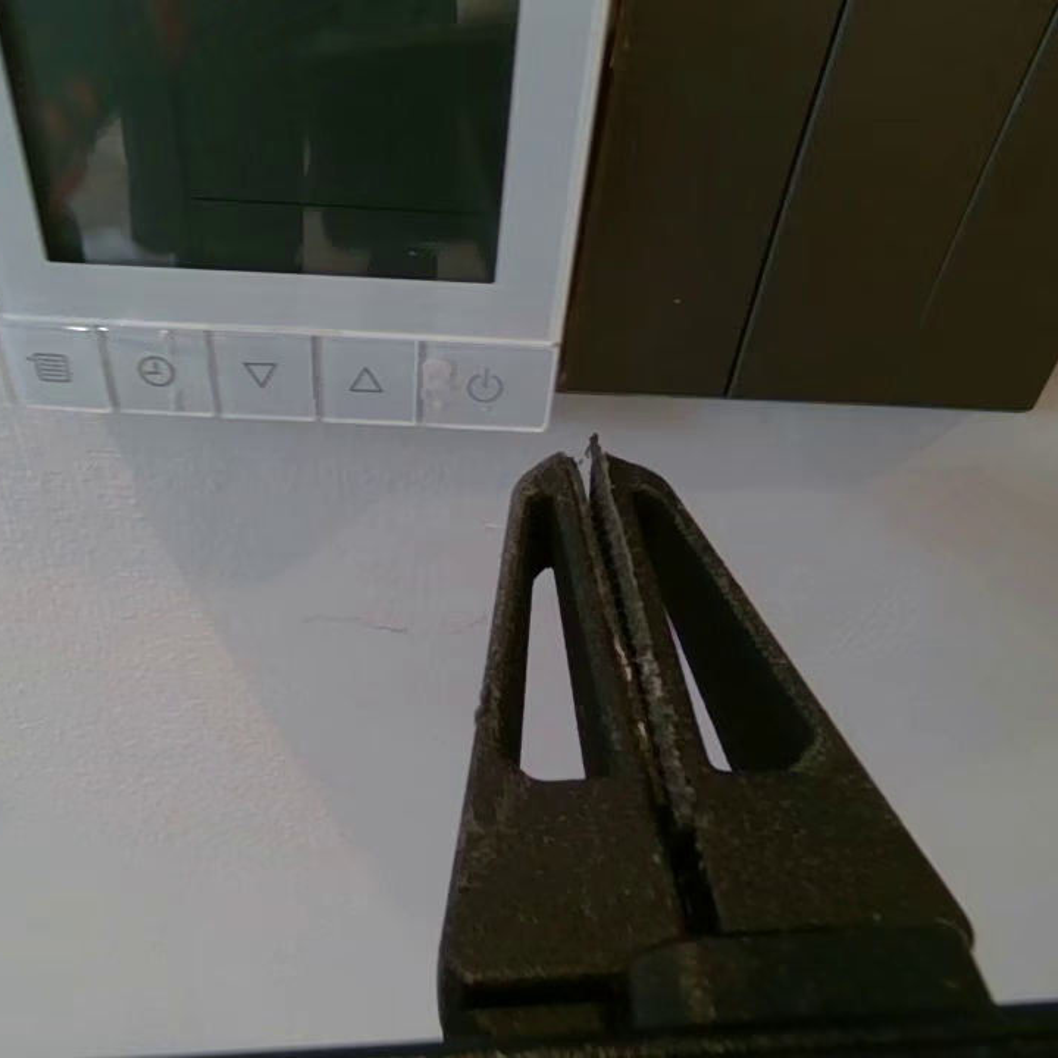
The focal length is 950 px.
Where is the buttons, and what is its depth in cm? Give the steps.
Location: (279, 375)
Opposite edges: (216, 376), (313, 376)
Apparent size = 313 - 216 = 97 px
Real size ≈ 1.5 cm
Distance = focal length * real size / apparent size = 950 * 1.5 / 97 = 14.7 cm
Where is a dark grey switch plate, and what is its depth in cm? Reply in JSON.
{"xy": [830, 206], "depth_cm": 13.8}
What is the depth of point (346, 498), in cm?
19.6
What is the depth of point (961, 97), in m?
0.13
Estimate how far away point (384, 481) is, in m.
0.19
